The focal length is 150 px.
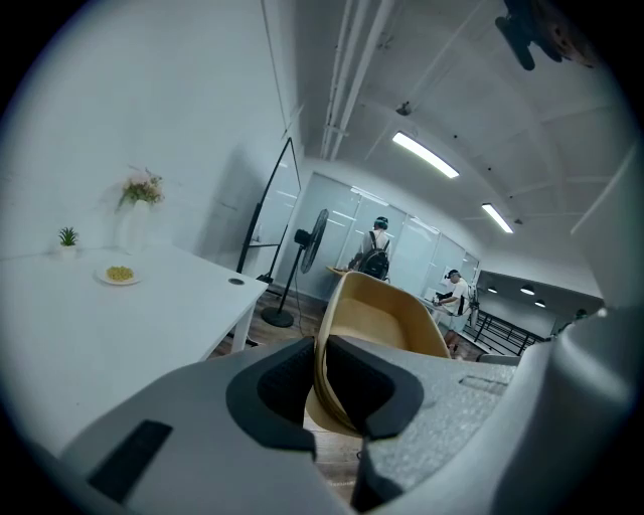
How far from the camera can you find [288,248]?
9.695 ft

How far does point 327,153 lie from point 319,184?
0.648 meters

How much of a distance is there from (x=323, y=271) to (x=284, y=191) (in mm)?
1928

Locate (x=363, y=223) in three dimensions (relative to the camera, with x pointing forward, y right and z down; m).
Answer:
(3.042, 0.840, -0.755)

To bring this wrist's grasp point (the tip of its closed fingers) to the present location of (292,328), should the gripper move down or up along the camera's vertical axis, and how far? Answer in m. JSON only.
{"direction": "down", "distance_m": 0.761}

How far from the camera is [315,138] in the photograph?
105.67 inches

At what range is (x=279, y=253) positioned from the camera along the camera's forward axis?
292.2 cm

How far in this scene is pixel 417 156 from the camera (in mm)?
2515

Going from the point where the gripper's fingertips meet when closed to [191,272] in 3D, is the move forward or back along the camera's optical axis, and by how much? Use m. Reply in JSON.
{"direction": "forward", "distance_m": 0.367}

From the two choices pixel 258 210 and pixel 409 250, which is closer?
pixel 258 210

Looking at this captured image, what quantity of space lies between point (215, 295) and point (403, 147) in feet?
12.115

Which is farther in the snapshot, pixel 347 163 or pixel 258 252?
pixel 347 163

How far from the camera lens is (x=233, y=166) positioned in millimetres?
919

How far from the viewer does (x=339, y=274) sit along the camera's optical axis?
223.2cm

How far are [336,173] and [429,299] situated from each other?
11.120 ft

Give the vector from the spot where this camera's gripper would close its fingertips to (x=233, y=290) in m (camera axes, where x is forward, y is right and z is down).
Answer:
(0.392, -0.332, 0.056)

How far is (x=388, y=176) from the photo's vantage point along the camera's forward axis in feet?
9.707

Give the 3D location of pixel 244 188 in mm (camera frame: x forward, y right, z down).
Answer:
(1201, -709, -644)

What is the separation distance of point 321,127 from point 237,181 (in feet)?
8.262

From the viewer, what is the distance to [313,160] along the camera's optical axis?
276.9cm

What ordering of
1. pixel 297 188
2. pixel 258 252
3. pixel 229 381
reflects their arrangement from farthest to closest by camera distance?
pixel 258 252 → pixel 297 188 → pixel 229 381

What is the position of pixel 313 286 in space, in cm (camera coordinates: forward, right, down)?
(309.8, -20.0, 53.7)

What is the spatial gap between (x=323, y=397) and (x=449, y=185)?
4825 mm

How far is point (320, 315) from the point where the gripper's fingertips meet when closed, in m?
2.402

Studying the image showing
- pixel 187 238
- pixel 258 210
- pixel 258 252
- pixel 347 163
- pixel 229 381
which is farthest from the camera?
pixel 347 163

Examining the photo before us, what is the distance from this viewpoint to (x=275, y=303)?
218.3 cm

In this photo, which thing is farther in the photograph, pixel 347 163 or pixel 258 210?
pixel 347 163
